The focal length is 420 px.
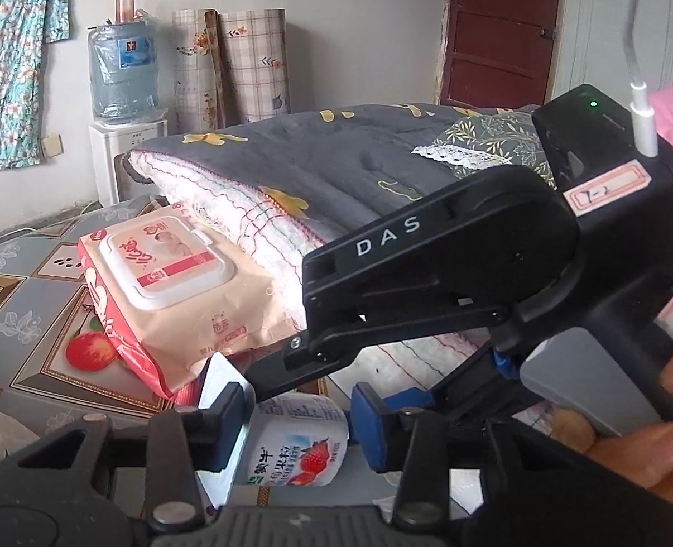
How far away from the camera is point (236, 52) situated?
144.0cm

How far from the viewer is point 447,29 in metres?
2.191

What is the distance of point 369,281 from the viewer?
119 mm

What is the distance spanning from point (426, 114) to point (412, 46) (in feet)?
5.838

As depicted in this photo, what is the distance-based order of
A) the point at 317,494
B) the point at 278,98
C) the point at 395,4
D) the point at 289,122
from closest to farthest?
the point at 317,494 → the point at 289,122 → the point at 278,98 → the point at 395,4

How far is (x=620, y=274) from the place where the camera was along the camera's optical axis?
11.4cm

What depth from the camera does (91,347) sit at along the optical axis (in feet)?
0.876

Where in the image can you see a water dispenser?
(125,70)

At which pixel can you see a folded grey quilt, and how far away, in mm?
[351,175], 460 mm

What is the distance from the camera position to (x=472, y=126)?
1.794ft

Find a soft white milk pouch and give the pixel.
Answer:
(297, 451)

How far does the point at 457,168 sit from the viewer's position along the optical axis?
1.798ft

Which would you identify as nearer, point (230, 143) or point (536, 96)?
point (230, 143)

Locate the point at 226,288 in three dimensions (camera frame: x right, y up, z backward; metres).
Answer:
(-0.071, -0.010, -0.262)

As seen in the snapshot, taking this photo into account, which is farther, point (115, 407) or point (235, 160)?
point (235, 160)

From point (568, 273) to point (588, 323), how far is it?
1.9 centimetres

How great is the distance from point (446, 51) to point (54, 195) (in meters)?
2.276

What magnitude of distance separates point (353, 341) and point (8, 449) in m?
0.168

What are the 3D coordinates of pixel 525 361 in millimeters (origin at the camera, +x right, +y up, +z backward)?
(69, -31, -137)

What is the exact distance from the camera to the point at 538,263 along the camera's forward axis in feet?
0.390
